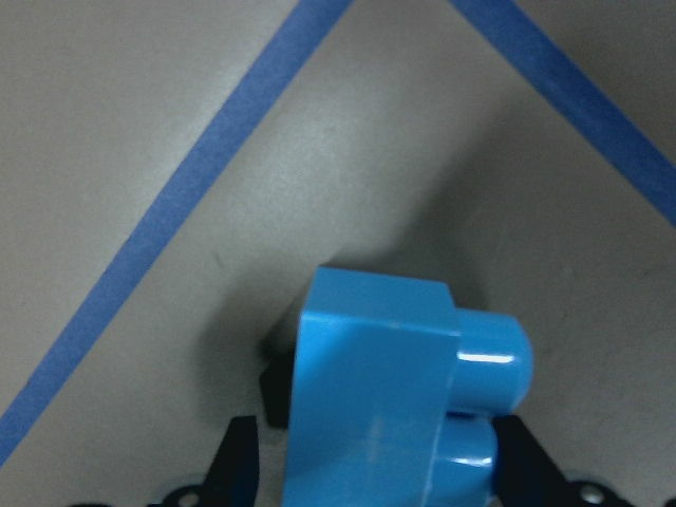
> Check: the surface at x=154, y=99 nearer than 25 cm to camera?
yes
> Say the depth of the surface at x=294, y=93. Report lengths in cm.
I'd estimate 13 cm.
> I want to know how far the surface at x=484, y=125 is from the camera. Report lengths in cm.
I'd say 13 cm.
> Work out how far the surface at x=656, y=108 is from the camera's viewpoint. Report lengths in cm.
The camera is 12 cm from the surface at x=656, y=108.
